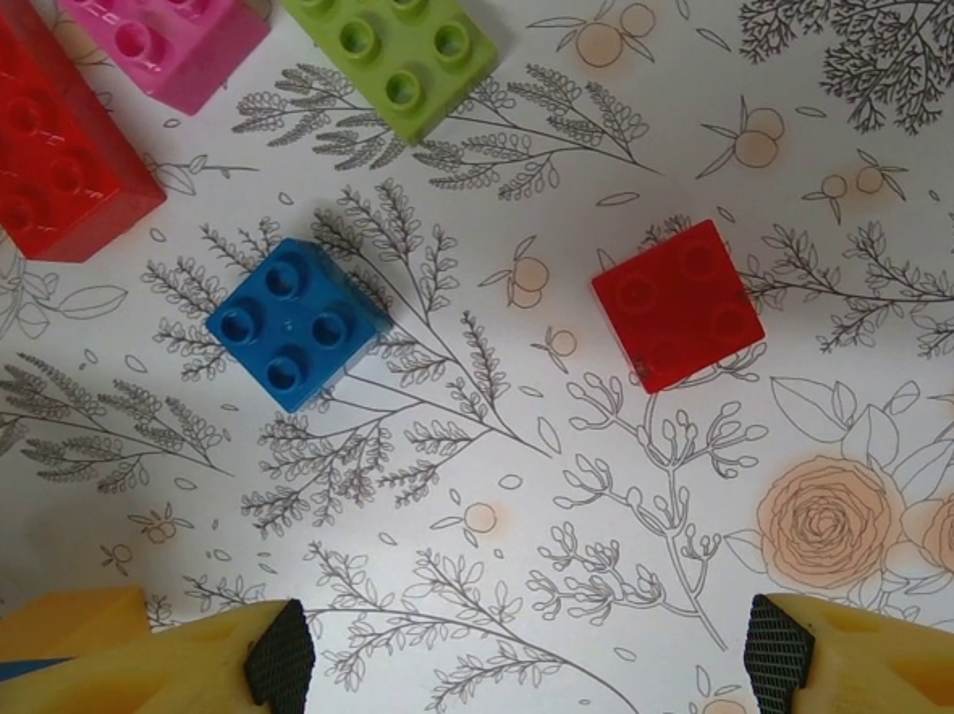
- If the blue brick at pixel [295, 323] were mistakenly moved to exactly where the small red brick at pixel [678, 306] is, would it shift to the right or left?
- Right
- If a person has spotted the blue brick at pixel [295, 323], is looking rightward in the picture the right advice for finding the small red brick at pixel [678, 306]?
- Yes
